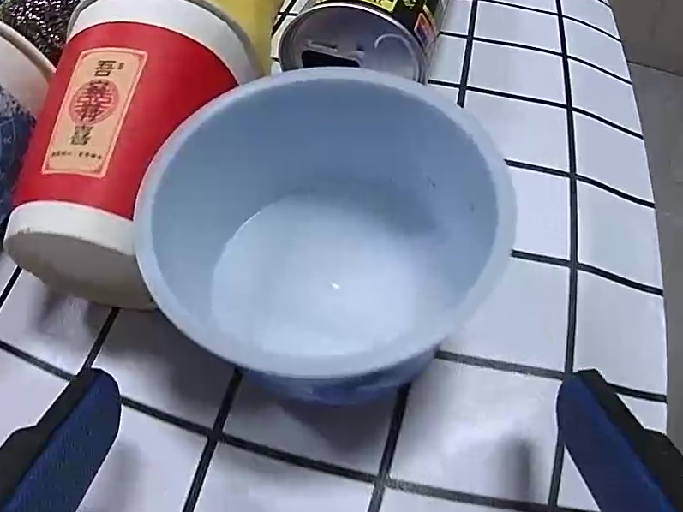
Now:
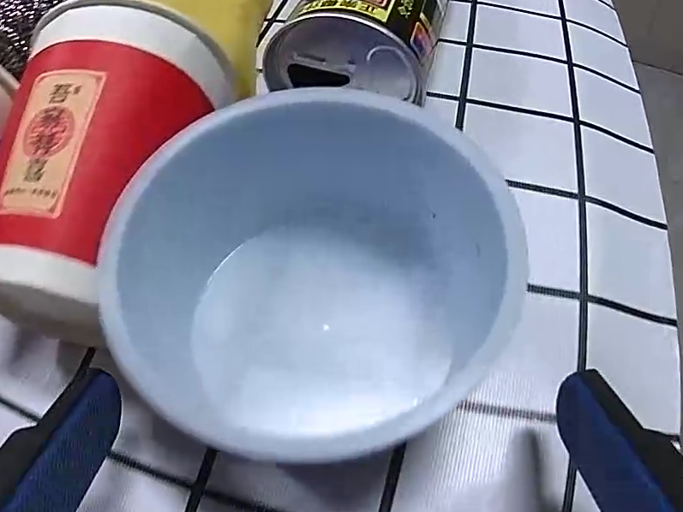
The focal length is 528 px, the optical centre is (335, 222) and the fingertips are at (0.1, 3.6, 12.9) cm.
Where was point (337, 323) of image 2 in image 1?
[345, 282]
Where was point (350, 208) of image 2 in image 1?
[360, 178]
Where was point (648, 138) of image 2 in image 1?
[638, 125]
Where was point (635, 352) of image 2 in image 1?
[624, 325]
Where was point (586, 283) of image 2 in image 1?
[576, 253]
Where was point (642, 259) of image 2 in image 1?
[629, 234]
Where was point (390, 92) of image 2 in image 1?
[396, 74]
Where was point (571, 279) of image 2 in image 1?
[561, 249]
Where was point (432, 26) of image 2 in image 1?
[434, 18]
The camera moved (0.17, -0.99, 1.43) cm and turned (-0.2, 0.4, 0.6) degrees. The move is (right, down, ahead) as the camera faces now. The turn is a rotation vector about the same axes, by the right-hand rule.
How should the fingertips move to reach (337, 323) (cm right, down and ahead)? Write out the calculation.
Same point in image 1: (345, 282)
Lens distortion: small
Without the rotation = (345, 282) rotated by (0.2, -0.4, -0.6) degrees = (342, 280)
Shift in y = 280 - 323 = -43 px
Pixels from centre = 280 - 222 = 58 px
Depth = (focal length × move down - pixels from centre × move ahead) / shift = (528 × (-0.99) - 58 × 1.43) / (-43) = (-522.72 - 82.94) / (-43) = -605.66 / (-43) = 14.1 cm
Right of the camera = (x - centre x) × depth / focal length = (337 - 335) × 14.1 / 528 = 0.1 cm
Down from the camera = (y - centre y) × depth / focal length = (323 - 222) × 14.1 / 528 = 2.7 cm
From the fingertips = (right, down, depth) - fingertips = (0.1, 2.7, 14.1) - (0.1, 3.6, 12.9) = (0.0, -0.9, 1.2) cm
Between the fingers? maybe
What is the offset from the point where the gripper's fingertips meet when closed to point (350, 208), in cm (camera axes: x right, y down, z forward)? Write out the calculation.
Same point in image 1: (360, 178)
Lens distortion: small
Without the rotation = (360, 178) rotated by (0.2, -0.4, -0.6) degrees = (356, 176)
Shift in y = 176 - 208 = -32 px
Pixels from centre = 176 - 222 = -46 px
Depth = (focal length × move down - pixels from centre × move ahead) / shift = (528 × (-0.99) - (-46) × 1.43) / (-32) = (-522.72 - (-65.78)) / (-32) = -456.94 / (-32) = 14.3 cm
Right of the camera = (x - centre x) × depth / focal length = (350 - 335) × 14.3 / 528 = 0.4 cm
Down from the camera = (y - centre y) × depth / focal length = (208 - 222) × 14.3 / 528 = -0.4 cm
From the fingertips = (right, down, depth) - fingertips = (0.4, -0.4, 14.3) - (0.1, 3.6, 12.9) = (0.3, -4.0, 1.4) cm
Between the fingers? no
